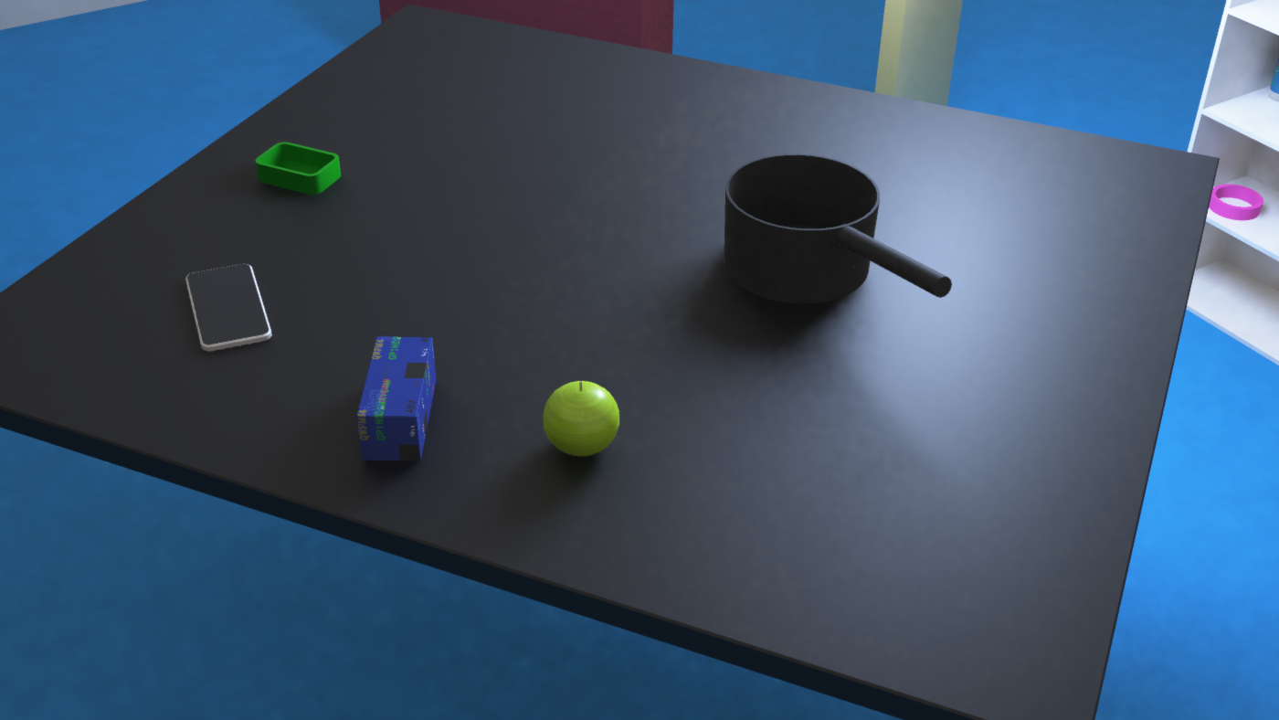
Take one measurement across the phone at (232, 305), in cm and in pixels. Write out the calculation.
True size ≈ 7.1 cm
Edge pixels: (193, 315), (260, 299)
Apparent size = √((260 - 193)² + (315 - 299)²) = 69 px
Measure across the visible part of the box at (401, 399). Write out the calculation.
True size ≈ 6.6 cm
Edge pixels: (362, 392), (431, 405)
Apparent size = √((431 - 362)² + (405 - 392)²) = 70 px
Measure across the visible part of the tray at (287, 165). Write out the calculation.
True size ≈ 10.8 cm
Edge pixels: (258, 158), (338, 178)
Apparent size = √((338 - 258)² + (178 - 158)²) = 82 px
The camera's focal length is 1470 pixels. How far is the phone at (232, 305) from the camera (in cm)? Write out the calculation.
Depth = focal length · true size / apparent size = 1470 · 7.1 / 69 = 151.3 cm
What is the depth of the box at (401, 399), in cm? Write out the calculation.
Depth = focal length · true size / apparent size = 1470 · 6.6 / 70 = 138.6 cm
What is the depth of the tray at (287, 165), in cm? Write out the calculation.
Depth = focal length · true size / apparent size = 1470 · 10.8 / 82 = 193.6 cm
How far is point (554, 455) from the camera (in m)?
1.398
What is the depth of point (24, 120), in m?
3.403
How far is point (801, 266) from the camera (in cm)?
158.2
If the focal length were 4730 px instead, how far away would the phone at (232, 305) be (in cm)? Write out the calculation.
Depth = focal length · true size / apparent size = 4730 · 7.1 / 69 = 486.7 cm
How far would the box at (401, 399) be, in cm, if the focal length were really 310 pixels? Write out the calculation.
Depth = focal length · true size / apparent size = 310 · 6.6 / 70 = 29.2 cm
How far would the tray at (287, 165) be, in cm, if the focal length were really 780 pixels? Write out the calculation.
Depth = focal length · true size / apparent size = 780 · 10.8 / 82 = 102.7 cm
